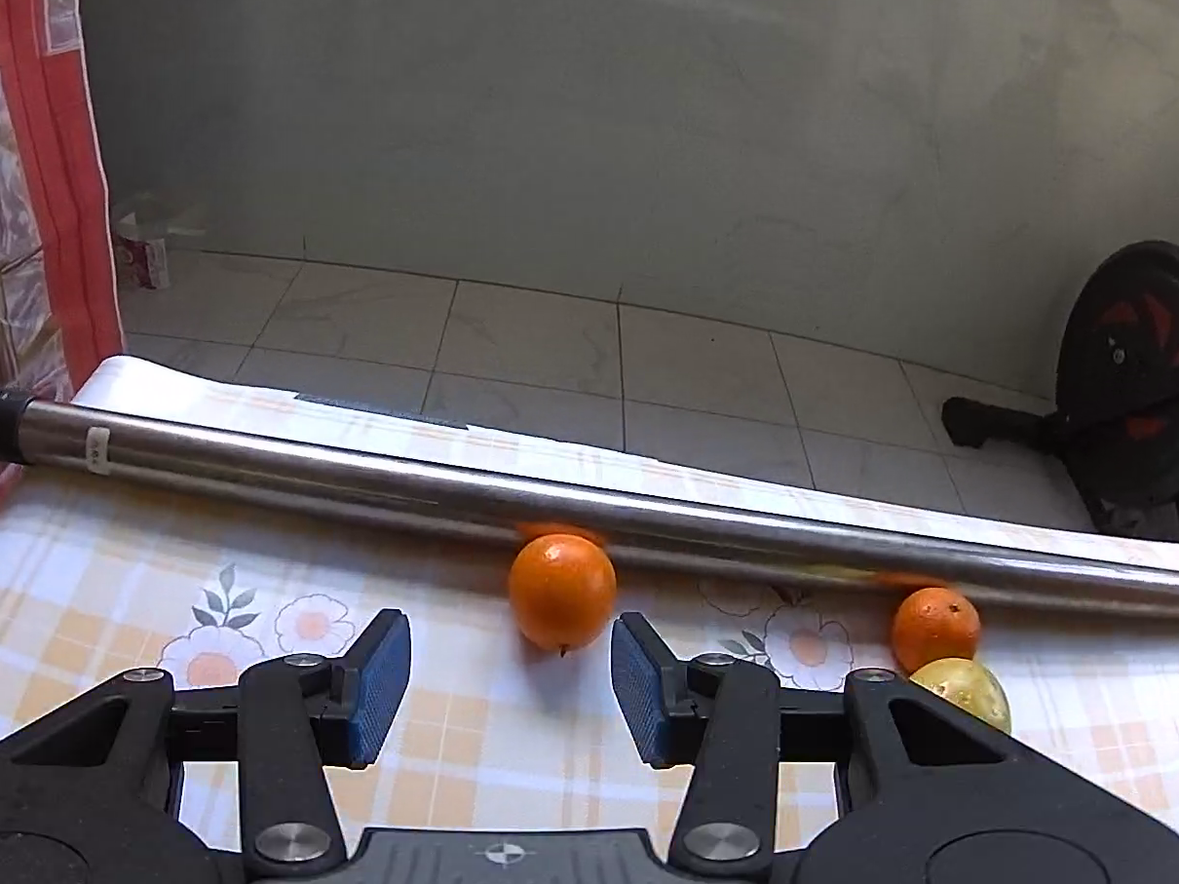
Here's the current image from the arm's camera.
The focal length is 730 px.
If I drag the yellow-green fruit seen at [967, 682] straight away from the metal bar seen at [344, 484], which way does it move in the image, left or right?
right
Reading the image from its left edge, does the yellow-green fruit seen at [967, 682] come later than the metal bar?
yes
